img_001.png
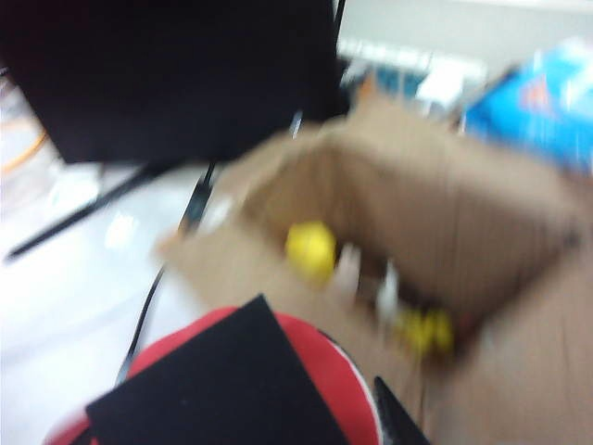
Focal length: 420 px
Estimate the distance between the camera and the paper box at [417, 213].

299 mm.

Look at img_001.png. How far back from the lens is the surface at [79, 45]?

422 mm.

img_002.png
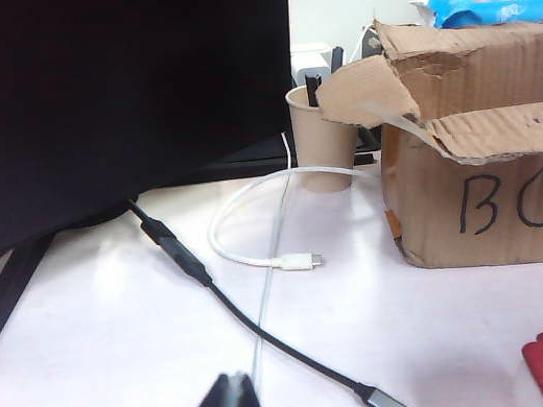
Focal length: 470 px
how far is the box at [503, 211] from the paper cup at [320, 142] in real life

175 mm.

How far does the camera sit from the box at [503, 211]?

338 mm.

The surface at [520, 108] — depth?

276 mm.

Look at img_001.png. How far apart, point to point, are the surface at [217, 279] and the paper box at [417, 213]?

146 mm.

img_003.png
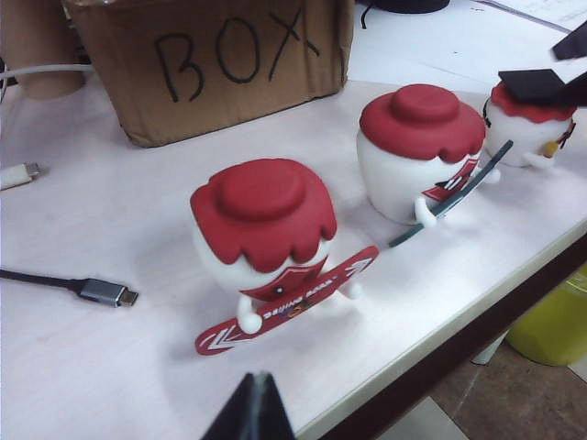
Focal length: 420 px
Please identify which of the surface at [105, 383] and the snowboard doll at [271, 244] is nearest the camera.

The snowboard doll at [271, 244].

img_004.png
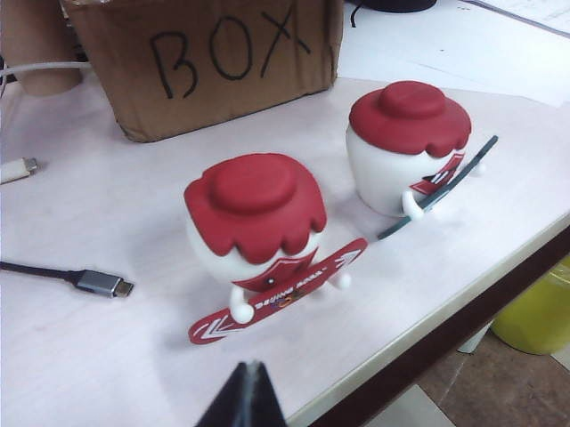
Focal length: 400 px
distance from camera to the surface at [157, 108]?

301 mm.

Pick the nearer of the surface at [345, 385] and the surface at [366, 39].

The surface at [345, 385].

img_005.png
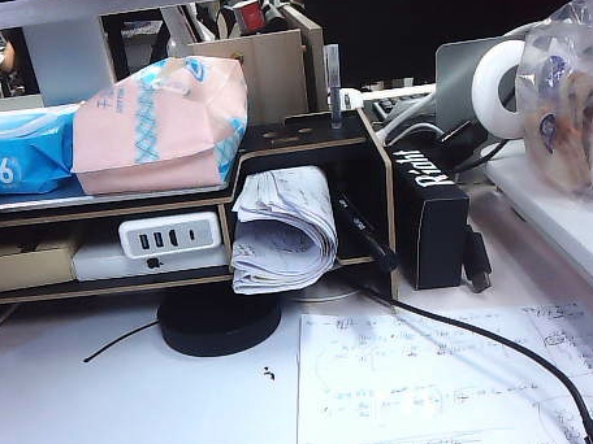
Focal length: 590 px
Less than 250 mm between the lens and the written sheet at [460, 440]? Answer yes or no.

No.

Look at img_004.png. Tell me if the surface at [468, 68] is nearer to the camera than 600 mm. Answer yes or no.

Yes.

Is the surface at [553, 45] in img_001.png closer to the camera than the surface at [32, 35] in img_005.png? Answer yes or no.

Yes.

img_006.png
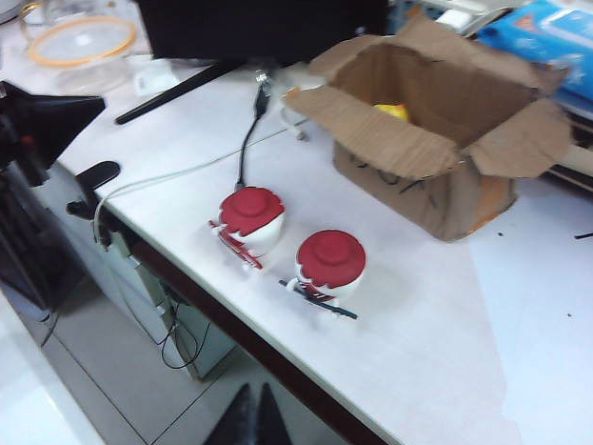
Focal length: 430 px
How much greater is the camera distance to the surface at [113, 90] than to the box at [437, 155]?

341 mm.

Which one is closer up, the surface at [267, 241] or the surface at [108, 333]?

The surface at [267, 241].

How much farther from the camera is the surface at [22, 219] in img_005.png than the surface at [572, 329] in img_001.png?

258 mm.

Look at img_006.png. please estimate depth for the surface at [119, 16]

803 mm.

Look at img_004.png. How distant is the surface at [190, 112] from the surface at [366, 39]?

235 mm.

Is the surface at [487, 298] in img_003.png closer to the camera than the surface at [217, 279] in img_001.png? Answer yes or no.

Yes.

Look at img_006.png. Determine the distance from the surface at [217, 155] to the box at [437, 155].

326 mm.

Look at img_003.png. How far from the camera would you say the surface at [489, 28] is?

457 mm.

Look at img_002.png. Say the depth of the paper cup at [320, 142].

447 mm.

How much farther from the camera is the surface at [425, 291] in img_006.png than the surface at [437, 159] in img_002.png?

133 mm.

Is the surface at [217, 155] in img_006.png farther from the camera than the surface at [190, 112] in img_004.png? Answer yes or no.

Yes.

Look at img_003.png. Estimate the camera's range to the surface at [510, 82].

264 mm.

